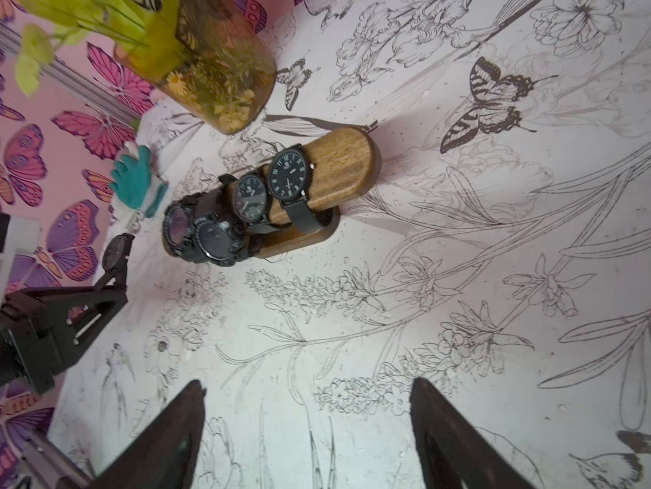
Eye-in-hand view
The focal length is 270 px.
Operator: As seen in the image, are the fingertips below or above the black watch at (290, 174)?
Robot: Below
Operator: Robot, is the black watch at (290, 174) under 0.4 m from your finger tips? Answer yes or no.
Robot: Yes
